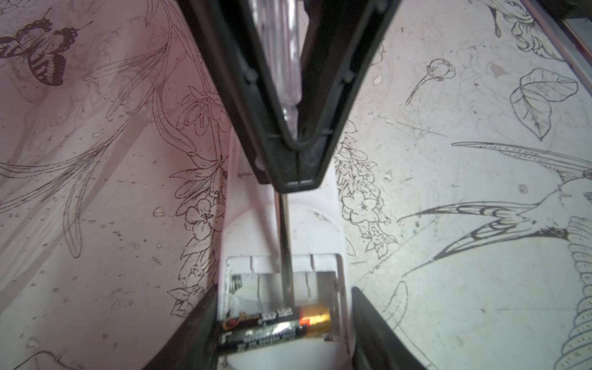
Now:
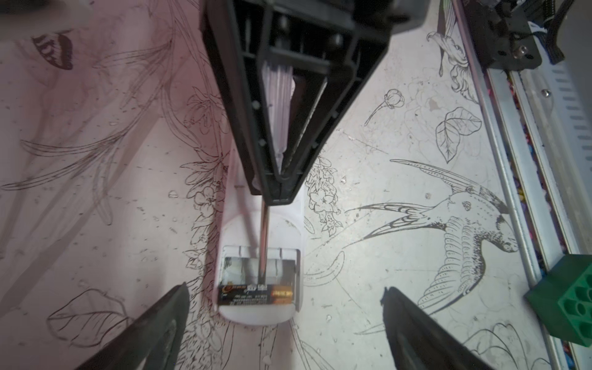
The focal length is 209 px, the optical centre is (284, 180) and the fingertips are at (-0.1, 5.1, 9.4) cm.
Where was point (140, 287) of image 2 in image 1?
[106, 347]
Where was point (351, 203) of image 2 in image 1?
[404, 207]
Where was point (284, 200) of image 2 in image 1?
[306, 182]
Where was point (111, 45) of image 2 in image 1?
[104, 57]
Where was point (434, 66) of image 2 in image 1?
[487, 27]
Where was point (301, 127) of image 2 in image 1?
[321, 64]
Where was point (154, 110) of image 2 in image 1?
[144, 115]
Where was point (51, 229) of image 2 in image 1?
[7, 267]
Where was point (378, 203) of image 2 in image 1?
[445, 204]
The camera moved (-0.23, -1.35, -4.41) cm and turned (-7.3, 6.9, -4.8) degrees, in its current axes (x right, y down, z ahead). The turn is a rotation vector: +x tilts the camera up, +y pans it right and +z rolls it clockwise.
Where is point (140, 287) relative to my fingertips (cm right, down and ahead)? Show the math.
Match in image 1: (106, 347)
Lens distortion: small
Without the rotation = (106, 347) rotated by (7.3, -6.9, 4.8) degrees = (63, 307)
Shift in x = 63 − 140 = -77 px
Pixels from centre = 63 − 284 = -221 px
Depth = (focal length × move right − pixels from centre × move ahead) ÷ shift = (209 × (-0.23) − (-221) × (-4.41)) ÷ (-77) = (-48.07 − 974.61) ÷ (-77) = -1022.68 ÷ (-77) = 13.3 cm
Right of the camera ≈ -9.2 cm
Down from the camera ≈ 6.3 cm
Offset = (right, down, depth) − fingertips = (-9.2, 6.3, 13.3) − (-0.1, 5.1, 9.4) = (-9.1, 1.2, 3.9) cm
Between the fingers? no
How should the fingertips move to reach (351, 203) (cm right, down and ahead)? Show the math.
Match in image 1: (404, 207)
Lens distortion: small, but non-square pixels can throw off triangulation
Depth by eye ≈ 16.8 cm
Right of the camera = (x − centre x) × depth ÷ focal length = (351 − 284) × 16.8 ÷ 209 = 5.4 cm
Down from the camera = (y − centre y) × depth ÷ focal length = (203 − 180) × 16.8 ÷ 209 = 1.8 cm
Offset = (right, down, depth) − fingertips = (5.4, 1.8, 16.8) − (-0.1, 5.1, 9.4) = (5.5, -3.3, 7.4) cm
Between the fingers? no
